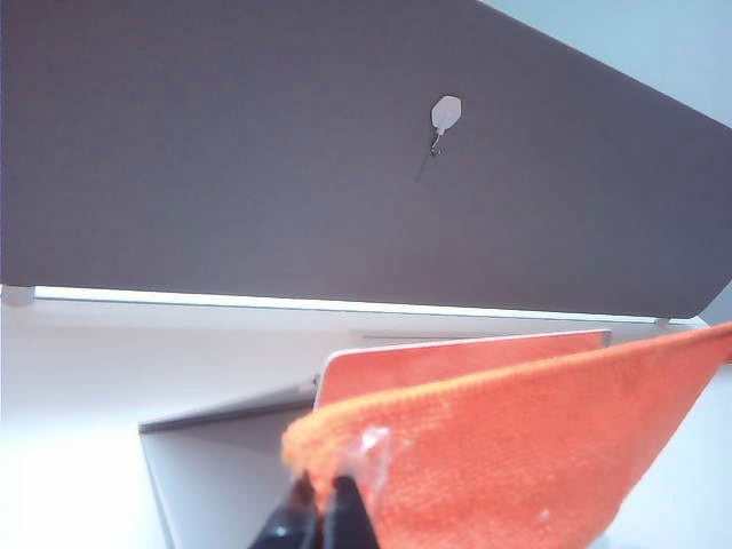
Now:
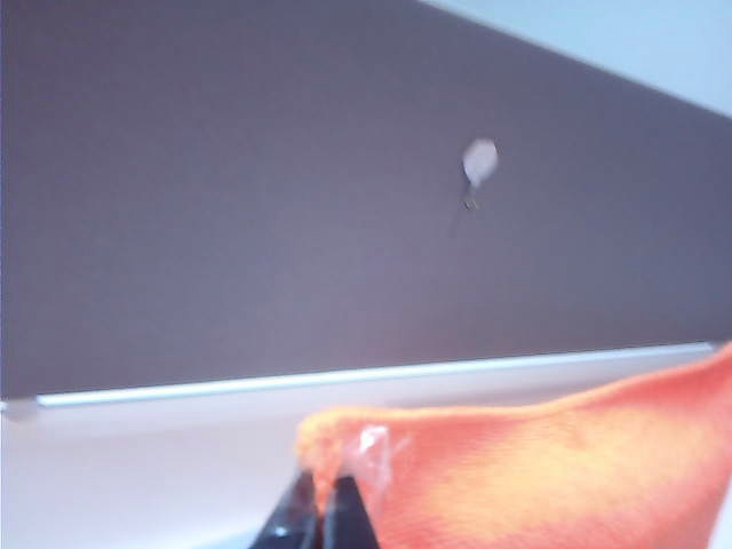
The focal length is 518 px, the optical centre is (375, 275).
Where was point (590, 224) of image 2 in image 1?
[544, 185]
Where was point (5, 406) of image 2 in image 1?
[4, 290]
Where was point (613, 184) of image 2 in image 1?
[566, 149]
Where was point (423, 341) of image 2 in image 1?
[387, 280]
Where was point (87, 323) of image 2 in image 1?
[86, 220]
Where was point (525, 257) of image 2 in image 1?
[484, 210]
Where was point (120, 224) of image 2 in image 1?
[123, 130]
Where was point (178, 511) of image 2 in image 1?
[158, 393]
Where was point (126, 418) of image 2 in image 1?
[113, 316]
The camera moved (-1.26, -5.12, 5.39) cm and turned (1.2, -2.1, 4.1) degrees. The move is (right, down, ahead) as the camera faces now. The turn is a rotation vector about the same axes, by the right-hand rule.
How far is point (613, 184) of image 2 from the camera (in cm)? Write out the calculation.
In image 1: (566, 149)
Lens distortion: small
Corrected for the turn = (566, 149) rotated by (-1.2, 2.1, -4.1) degrees = (578, 145)
Shift in y = 145 - 184 = -39 px
Pixels from centre = 145 - 275 = -130 px
Depth = (focal length * move down - pixels from centre * move ahead) / shift = (518 * (-5.12) - (-130) * 5.39) / (-39) = (-2652.16 - (-700.7)) / (-39) = -1951.46 / (-39) = 50.0 cm
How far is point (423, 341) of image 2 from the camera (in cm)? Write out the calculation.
In image 1: (387, 280)
Lens distortion: small
Corrected for the turn = (387, 280) rotated by (-1.2, 2.1, -4.1) degrees = (407, 289)
Shift in y = 289 - 341 = -52 px
Pixels from centre = 289 - 275 = 14 px
Depth = (focal length * move down - pixels from centre * move ahead) / shift = (518 * (-5.12) - 14 * 5.39) / (-52) = (-2652.16 - 75.46) / (-52) = -2727.62 / (-52) = 52.5 cm
